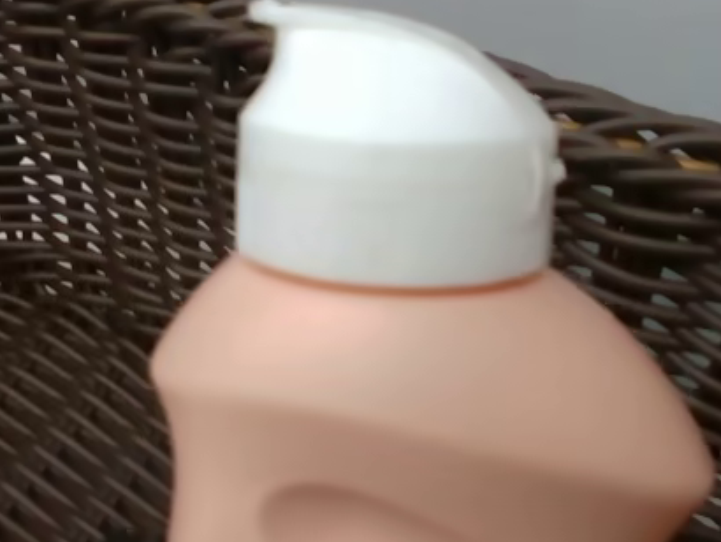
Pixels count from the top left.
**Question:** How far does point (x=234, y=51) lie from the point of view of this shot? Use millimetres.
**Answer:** Close to 203 mm.

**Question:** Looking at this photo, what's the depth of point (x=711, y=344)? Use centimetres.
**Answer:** Around 17.3 cm.

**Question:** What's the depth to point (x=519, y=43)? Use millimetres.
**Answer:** It's about 288 mm away.

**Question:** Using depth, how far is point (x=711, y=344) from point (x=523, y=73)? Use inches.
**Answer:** Somewhere around 2.1 in.

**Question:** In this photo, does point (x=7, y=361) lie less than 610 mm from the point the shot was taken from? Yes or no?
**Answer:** yes

